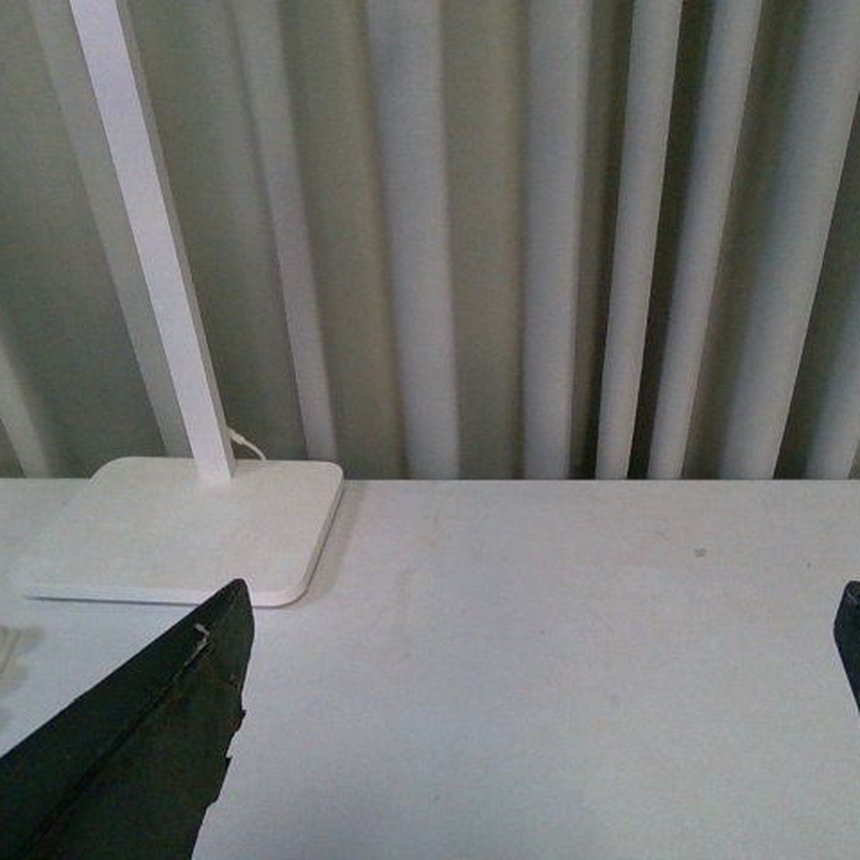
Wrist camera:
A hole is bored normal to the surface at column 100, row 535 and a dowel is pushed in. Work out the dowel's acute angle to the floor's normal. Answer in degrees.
1
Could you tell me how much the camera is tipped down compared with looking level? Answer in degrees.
29
